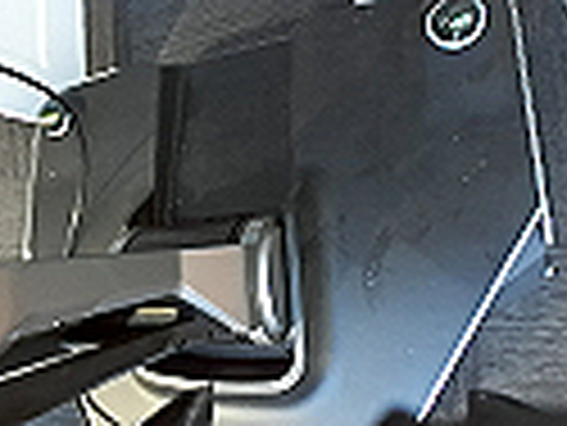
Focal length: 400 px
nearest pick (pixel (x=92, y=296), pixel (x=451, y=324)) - pixel (x=92, y=296)
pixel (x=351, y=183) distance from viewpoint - 41.9 centimeters
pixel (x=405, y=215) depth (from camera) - 39.6 centimeters
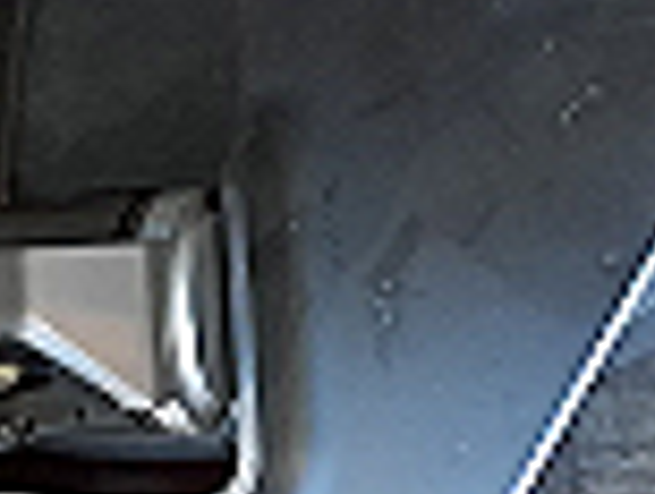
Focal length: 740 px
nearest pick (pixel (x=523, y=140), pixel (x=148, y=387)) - pixel (x=148, y=387)
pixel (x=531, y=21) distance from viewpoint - 40.4 centimeters
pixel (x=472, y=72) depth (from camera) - 40.7 centimeters
